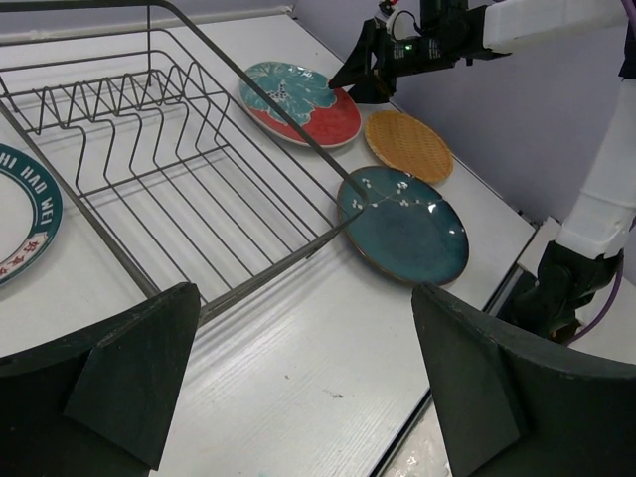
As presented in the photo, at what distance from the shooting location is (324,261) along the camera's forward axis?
50.1cm

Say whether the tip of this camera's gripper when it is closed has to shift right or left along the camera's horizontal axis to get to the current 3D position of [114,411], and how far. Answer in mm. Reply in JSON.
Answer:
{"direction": "left", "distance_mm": 41}

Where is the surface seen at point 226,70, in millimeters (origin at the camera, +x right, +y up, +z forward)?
(-161, 295, 655)

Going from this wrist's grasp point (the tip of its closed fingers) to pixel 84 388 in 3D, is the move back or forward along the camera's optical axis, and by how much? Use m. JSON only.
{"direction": "back", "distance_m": 0.072}

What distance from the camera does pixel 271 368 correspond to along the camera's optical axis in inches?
15.74

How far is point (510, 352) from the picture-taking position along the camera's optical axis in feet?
0.255

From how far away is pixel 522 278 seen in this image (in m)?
0.620

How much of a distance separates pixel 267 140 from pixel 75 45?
31.1 centimetres

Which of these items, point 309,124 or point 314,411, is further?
point 309,124

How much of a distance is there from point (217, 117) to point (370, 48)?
0.910 feet

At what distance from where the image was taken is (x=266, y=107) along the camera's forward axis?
61.5 cm

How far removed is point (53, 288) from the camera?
36.6cm

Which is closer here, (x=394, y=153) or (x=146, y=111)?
(x=146, y=111)

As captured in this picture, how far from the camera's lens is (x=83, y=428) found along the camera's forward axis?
0.077m

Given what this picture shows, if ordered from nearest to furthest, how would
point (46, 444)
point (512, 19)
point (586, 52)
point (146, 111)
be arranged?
point (46, 444) < point (512, 19) < point (146, 111) < point (586, 52)

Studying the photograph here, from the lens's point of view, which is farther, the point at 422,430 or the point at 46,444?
the point at 422,430

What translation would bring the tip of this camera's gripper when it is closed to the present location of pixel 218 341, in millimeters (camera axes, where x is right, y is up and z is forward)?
(-99, -83, 246)

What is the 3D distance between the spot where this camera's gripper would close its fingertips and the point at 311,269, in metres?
0.338

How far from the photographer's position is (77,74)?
0.529m

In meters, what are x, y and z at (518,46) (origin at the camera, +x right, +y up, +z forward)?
(0.254, 0.255, 0.494)

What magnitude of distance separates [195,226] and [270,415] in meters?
0.228

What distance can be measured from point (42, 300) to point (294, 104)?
1.533 ft

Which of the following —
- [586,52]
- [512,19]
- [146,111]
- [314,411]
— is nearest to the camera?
[314,411]

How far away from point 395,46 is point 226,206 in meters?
0.382

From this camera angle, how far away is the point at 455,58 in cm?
56.5

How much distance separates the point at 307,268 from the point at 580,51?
563 millimetres

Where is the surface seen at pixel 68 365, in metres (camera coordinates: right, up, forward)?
(-0.048, -0.023, 0.072)
